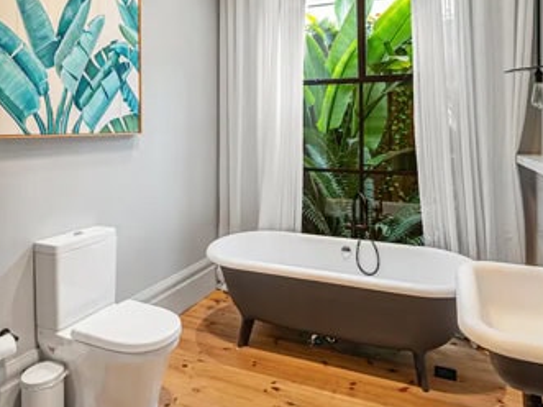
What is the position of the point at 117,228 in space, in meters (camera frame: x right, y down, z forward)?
(-0.91, 0.13, 2.44)

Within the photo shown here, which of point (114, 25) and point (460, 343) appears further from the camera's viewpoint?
point (460, 343)

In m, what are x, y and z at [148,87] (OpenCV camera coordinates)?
(-0.80, -0.77, 2.56)

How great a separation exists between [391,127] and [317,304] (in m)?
1.56

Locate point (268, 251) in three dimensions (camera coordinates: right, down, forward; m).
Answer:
(-0.02, 0.33, 3.06)

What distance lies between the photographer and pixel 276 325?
2736 mm

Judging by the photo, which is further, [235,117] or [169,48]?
[235,117]

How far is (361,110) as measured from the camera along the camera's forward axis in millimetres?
3117

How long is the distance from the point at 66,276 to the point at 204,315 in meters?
1.27

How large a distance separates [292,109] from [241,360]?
1.71 meters

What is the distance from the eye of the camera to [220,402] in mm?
2175

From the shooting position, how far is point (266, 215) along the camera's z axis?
3146 millimetres

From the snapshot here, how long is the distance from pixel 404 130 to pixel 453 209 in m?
0.78

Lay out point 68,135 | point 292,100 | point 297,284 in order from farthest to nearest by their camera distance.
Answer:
1. point 292,100
2. point 297,284
3. point 68,135

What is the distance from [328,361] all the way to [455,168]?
4.77ft

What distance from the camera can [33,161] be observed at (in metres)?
1.90

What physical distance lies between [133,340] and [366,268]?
1641 millimetres

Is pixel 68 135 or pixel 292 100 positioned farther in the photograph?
pixel 292 100

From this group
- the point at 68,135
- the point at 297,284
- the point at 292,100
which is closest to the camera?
the point at 68,135

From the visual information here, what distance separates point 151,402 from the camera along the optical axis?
204cm

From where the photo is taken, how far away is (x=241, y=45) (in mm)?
3070

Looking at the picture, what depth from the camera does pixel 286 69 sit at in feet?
9.63

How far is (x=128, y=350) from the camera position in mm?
1833
